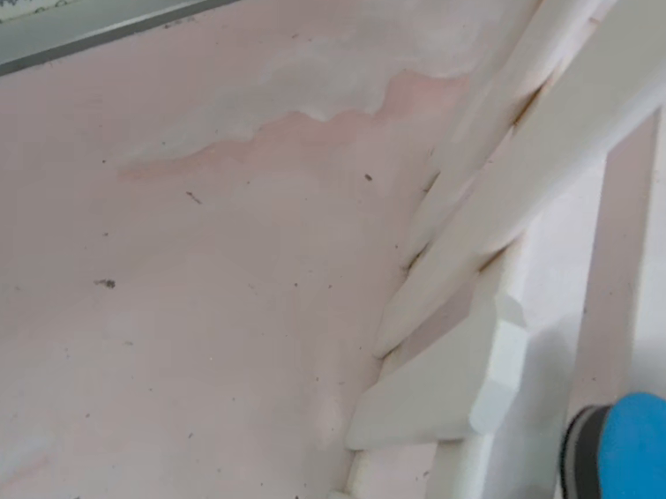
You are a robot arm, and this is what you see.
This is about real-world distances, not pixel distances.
How distant is the spot at [496, 483] from the spot at [235, 210]? Round it.
about 18 cm

How distant is the spot at [52, 217] from the spot at [134, 278]? Round it.
about 4 cm

How distant is the spot at [325, 354] from the spot at [278, 306]? Round it.
about 3 cm

In this photo, does the spot at [235, 210] lie less than 50 cm from the point the shot was taken from?
yes

Tell me if the spot at [325, 354] is beyond 61 cm from the camera.
no

Estimate the distance between the camera and the spot at [134, 278]. Round it.
about 26 cm

